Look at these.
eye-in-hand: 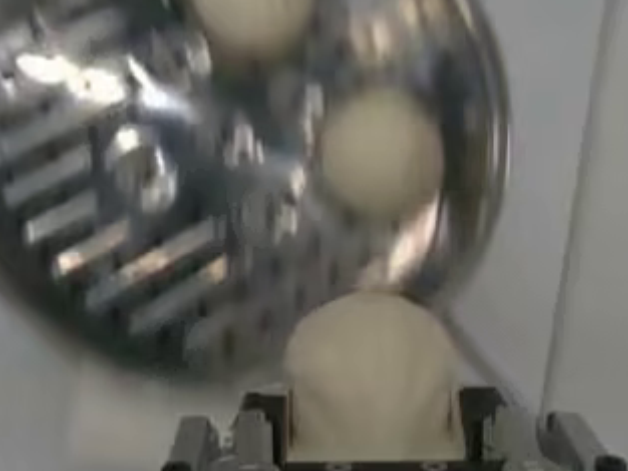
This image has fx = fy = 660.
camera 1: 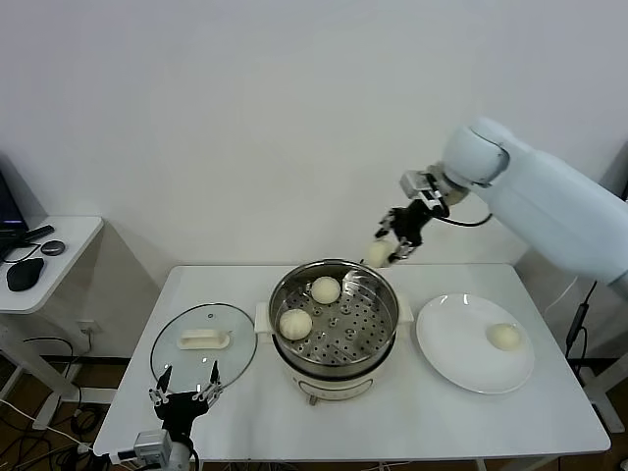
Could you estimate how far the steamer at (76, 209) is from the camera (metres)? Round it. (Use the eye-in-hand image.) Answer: ~0.36 m
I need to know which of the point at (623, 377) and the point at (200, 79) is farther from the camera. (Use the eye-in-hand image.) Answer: The point at (623, 377)
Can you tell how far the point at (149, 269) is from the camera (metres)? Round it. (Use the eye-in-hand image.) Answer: ~0.37 m
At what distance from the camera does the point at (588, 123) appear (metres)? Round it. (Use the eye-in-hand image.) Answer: ~0.65 m
